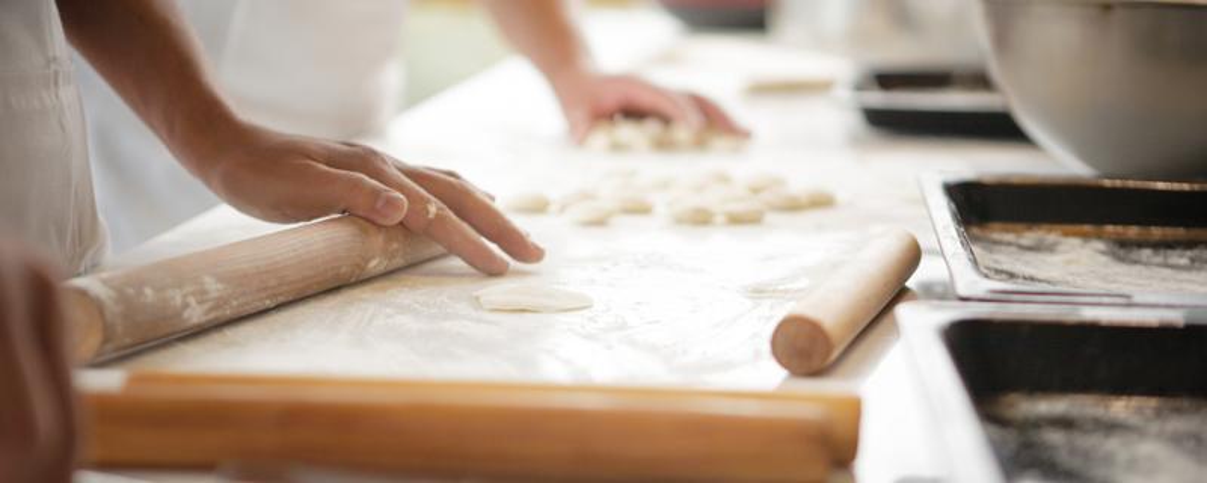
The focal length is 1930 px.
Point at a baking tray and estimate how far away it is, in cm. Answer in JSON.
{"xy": [936, 103], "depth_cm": 211.8}
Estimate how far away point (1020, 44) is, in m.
1.634
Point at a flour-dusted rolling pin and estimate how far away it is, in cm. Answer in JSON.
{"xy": [231, 283], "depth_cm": 121.6}
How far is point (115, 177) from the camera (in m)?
1.967
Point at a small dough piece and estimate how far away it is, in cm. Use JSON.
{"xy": [531, 298], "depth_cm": 129.0}
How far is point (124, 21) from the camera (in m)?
1.433
